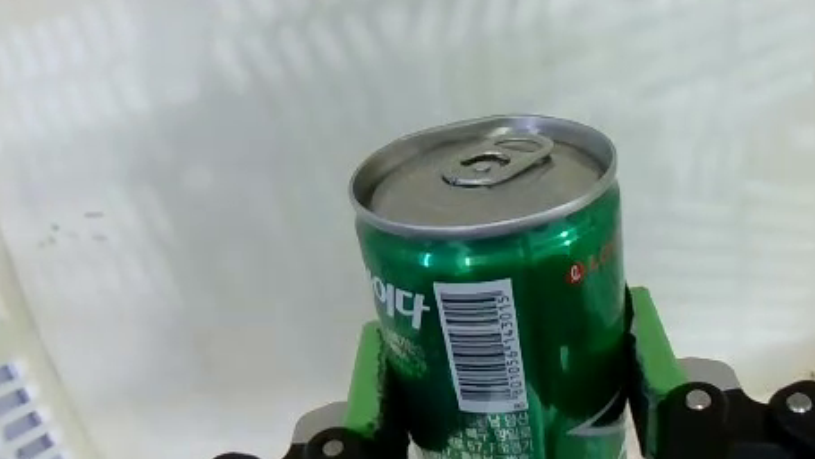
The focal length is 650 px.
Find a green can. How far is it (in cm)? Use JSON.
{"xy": [489, 216], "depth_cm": 10.9}
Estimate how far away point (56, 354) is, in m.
0.23
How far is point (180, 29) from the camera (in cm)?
20.5
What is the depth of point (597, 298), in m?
0.12
